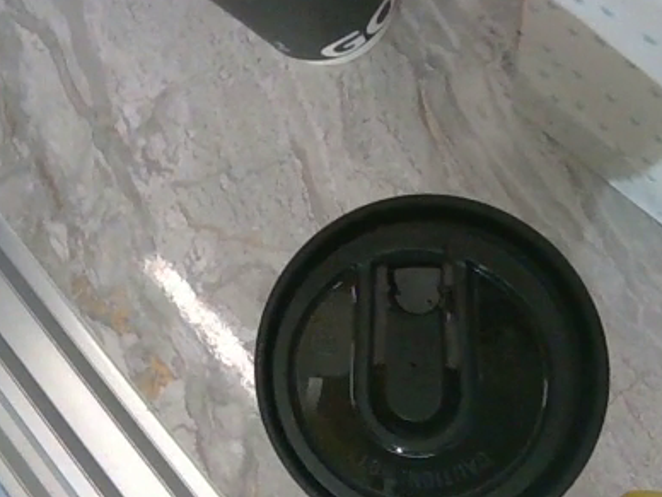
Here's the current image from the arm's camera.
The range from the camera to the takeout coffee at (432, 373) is 154 mm.
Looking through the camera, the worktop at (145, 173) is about 316 mm away.
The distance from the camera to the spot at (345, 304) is 162 mm.
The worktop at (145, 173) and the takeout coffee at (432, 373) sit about 207 mm from each other.
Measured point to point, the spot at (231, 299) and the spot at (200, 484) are 85 mm apart.
